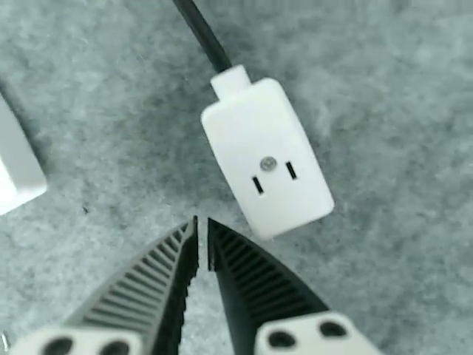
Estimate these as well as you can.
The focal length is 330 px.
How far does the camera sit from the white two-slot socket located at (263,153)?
Maybe 0.108 meters.

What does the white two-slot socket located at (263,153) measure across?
0.029 meters, roughly.

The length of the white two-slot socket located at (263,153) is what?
I make the white two-slot socket located at (263,153) about 0.056 meters.

